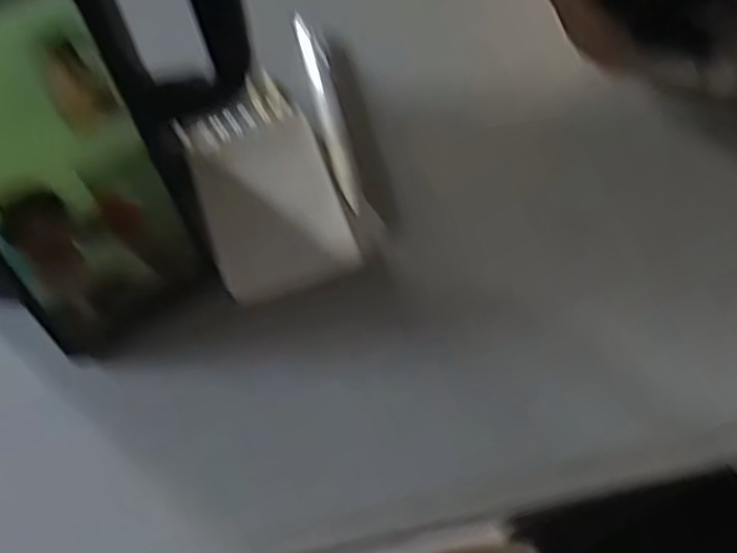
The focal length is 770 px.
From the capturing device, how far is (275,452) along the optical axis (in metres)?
0.34

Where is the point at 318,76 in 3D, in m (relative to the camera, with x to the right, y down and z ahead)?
(-0.030, -0.118, 0.456)

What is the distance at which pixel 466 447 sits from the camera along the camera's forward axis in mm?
335

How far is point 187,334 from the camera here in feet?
1.18

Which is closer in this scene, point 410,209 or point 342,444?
point 342,444

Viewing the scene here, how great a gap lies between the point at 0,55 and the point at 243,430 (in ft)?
0.59

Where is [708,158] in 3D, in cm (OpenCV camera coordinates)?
(18.3, -6.3, 41.4)

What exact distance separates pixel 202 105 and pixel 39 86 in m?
0.10

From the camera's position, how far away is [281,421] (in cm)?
34.6

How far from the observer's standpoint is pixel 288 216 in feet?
1.30

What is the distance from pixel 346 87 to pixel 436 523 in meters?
0.25

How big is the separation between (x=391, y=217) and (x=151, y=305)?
12.9cm

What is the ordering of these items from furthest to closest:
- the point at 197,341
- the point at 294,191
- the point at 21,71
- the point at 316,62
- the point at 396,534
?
the point at 316,62 > the point at 294,191 > the point at 197,341 > the point at 396,534 > the point at 21,71

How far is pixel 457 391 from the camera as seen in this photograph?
0.34 meters

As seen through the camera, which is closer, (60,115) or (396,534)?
(60,115)

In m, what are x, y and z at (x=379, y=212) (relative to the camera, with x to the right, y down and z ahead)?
(0.006, -0.033, 0.402)

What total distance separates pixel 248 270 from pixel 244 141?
3.35 inches

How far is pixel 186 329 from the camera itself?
36.2 cm

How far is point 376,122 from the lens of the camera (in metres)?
0.44

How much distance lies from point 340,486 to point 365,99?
8.91 inches

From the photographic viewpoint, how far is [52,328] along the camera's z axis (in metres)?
0.34

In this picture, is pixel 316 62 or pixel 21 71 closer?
pixel 21 71

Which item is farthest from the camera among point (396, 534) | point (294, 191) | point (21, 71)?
point (294, 191)
